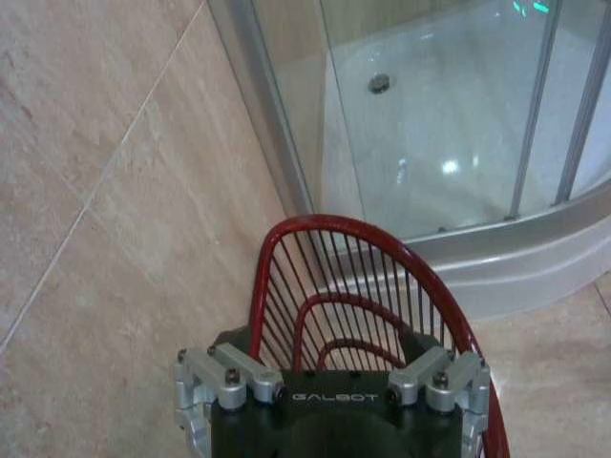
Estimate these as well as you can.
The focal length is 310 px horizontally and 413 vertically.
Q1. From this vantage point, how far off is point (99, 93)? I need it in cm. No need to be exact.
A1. 20 cm

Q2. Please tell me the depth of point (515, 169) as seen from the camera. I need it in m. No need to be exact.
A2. 0.52 m

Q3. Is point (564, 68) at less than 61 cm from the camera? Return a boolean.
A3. true

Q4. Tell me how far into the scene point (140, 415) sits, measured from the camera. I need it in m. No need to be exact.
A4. 0.21 m

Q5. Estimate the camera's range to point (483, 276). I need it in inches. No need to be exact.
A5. 23 in

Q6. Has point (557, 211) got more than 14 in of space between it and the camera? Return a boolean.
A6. true

